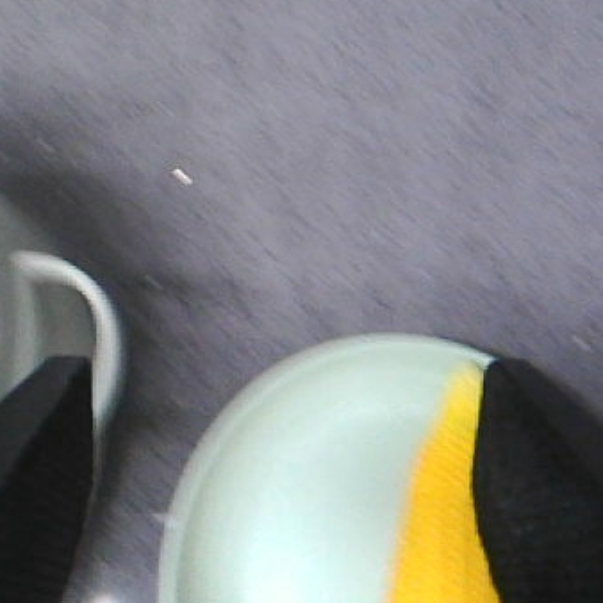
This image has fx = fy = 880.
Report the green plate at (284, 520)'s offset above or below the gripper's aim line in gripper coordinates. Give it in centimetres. 19.1 down
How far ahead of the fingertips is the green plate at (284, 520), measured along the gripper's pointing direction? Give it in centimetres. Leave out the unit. 20.2
